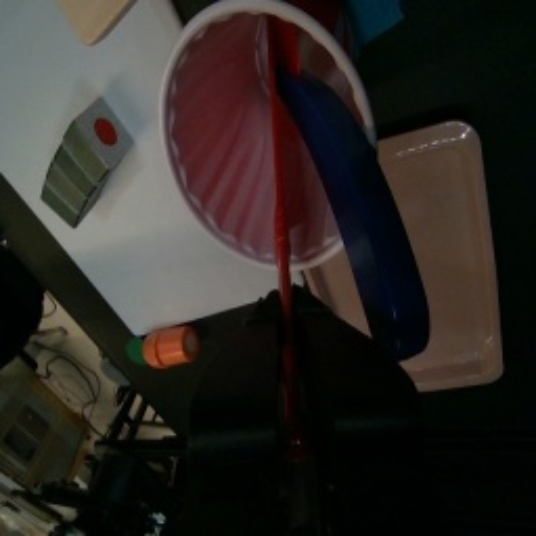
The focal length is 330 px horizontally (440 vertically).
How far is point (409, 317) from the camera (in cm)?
11.3
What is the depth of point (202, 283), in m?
0.37
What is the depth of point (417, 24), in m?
0.20
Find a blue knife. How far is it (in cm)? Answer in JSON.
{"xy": [354, 212], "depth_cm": 12.1}
